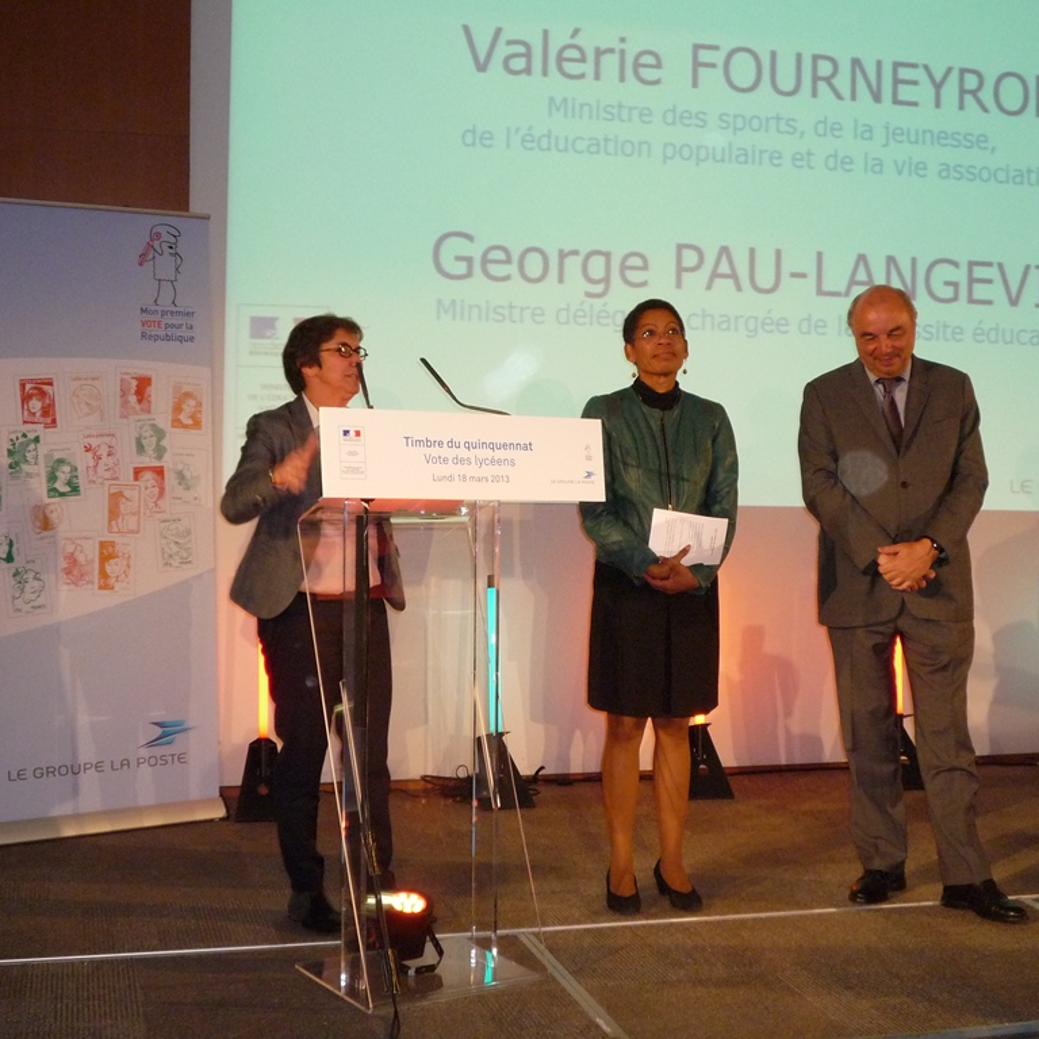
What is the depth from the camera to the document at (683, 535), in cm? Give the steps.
Opposite edges: (649, 532), (725, 544)
Physical size parallel to the image plane ≈ 21.0 cm
Apparent size = √((725 − 649)² + (544 − 532)²) = 77 px
Focal length ≈ 1760 px
Depth = focal length × physical size / apparent size = 1760 × 21.0 / 77 = 480.0 cm
